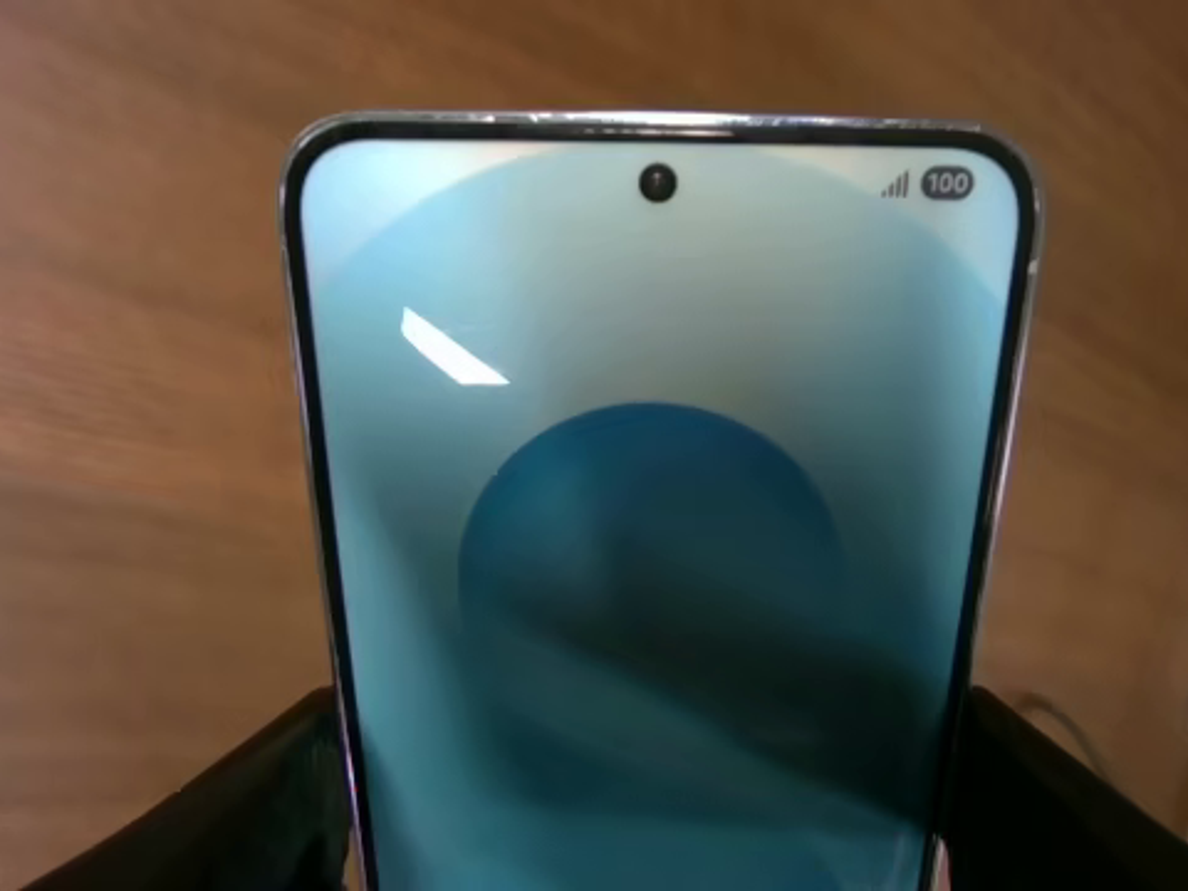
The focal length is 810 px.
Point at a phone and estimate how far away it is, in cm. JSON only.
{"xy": [659, 320], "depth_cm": 7.6}
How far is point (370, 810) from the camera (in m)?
0.092
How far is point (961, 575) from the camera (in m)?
0.084
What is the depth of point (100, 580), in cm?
20.2
